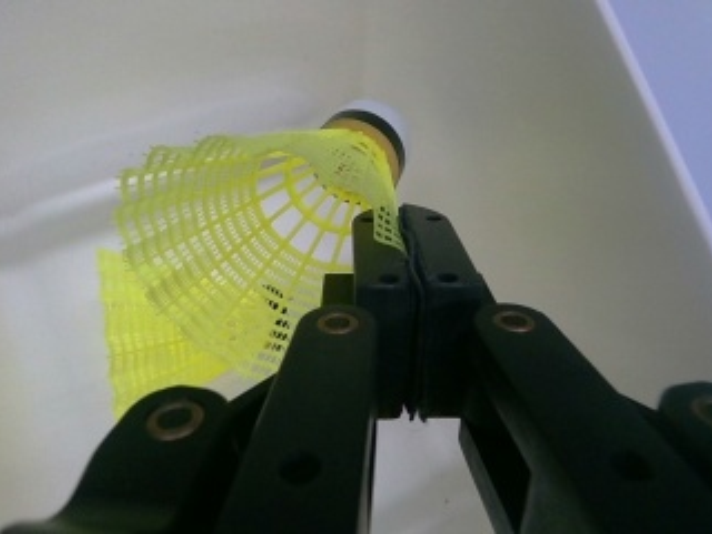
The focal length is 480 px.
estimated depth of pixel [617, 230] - 0.25 metres
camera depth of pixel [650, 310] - 0.25 metres
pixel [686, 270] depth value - 0.25 metres
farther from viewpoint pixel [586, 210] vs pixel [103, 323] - Pixel [586, 210]
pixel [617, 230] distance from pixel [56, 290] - 0.27 metres
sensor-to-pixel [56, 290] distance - 0.20 metres
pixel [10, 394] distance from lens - 0.19 metres
